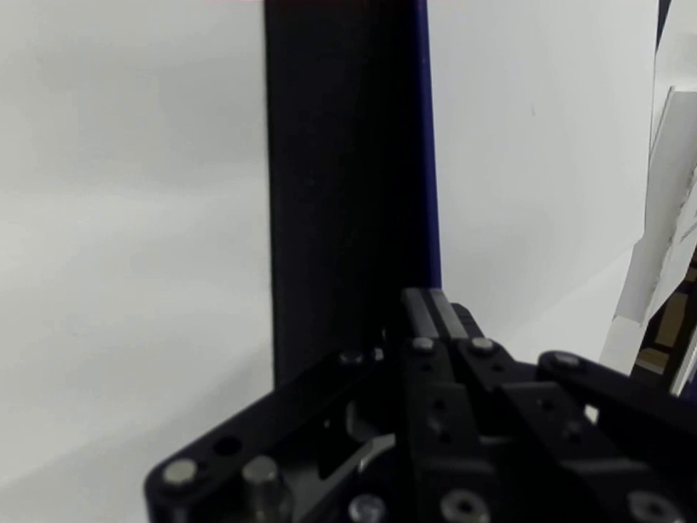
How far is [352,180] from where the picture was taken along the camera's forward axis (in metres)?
0.178

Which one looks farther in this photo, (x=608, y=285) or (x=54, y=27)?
(x=608, y=285)

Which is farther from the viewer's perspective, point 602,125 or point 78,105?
point 602,125

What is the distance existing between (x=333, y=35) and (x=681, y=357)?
2389 mm

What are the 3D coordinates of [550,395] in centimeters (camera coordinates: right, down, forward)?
(4.0, 2.7, 10.2)

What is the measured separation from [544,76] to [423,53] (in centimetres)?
9.2

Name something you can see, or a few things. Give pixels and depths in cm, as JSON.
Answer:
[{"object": "black mat", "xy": [340, 181], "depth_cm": 17.3}]

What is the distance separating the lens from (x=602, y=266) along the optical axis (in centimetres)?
32.3

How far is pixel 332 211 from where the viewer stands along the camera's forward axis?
0.175 metres

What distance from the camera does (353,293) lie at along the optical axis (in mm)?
200

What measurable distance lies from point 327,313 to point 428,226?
51 mm

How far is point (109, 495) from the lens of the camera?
14.5cm

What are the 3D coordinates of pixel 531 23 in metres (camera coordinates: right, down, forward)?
(0.075, -0.098, 0.208)

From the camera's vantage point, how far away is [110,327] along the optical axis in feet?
0.421

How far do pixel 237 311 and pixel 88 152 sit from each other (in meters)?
0.068

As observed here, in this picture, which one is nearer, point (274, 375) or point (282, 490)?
point (282, 490)

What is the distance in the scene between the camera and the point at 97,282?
122mm

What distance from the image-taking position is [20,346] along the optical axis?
4.45 inches
